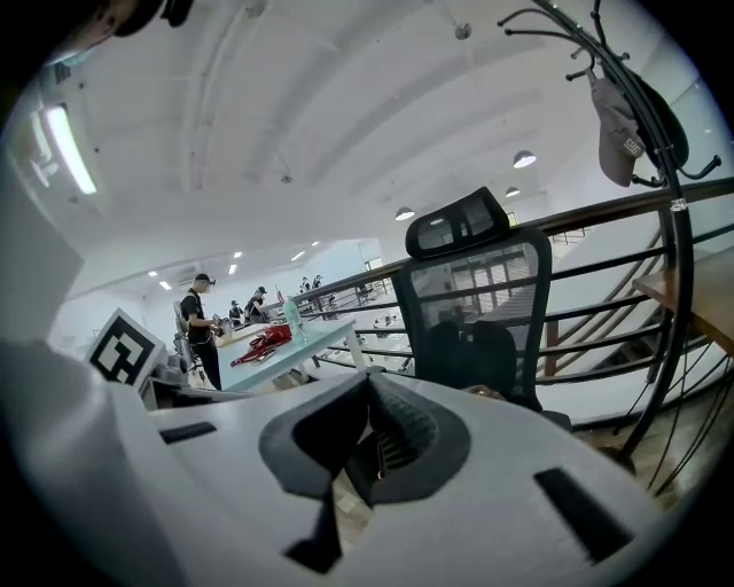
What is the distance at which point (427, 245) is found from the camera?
0.590 m

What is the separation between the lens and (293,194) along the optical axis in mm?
3470

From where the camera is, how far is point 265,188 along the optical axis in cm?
301.1

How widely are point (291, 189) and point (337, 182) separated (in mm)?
1111

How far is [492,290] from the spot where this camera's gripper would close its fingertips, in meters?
0.492

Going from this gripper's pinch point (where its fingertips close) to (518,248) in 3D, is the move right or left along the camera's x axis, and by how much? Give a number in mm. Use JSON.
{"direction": "right", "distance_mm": 404}

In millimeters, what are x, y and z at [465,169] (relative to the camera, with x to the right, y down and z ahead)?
(2349, -2925, 3372)

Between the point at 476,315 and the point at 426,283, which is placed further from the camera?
the point at 426,283

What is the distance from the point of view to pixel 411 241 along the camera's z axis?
614 millimetres

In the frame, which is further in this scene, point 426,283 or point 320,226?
point 320,226

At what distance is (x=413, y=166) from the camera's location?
3.549 meters

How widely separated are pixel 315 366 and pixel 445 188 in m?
5.032

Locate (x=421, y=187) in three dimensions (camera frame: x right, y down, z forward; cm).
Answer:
(143.6, -275.5, 415.9)

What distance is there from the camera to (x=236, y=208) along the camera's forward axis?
2.777m

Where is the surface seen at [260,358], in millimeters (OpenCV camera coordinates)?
(-558, 358, 782)

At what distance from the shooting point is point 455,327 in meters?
0.526

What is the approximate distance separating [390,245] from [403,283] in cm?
531.6

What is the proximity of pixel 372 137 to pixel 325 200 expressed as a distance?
6.165 feet

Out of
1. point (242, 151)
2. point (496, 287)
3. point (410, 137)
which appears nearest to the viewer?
point (496, 287)

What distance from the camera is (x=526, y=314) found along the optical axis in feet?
1.170

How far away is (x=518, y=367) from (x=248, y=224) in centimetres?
427.1

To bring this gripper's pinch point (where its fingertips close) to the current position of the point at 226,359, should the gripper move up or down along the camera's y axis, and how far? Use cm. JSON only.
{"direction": "down", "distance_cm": 40.5}

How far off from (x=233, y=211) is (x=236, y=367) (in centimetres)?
344.9

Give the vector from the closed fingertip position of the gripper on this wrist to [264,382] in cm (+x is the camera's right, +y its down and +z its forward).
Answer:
(-44.7, 35.4, 53.1)

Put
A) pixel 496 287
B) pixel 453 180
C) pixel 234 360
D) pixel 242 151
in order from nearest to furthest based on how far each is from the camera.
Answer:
pixel 496 287
pixel 234 360
pixel 242 151
pixel 453 180

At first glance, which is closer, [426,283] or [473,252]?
[473,252]

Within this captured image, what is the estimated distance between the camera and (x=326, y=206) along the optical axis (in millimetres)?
4112
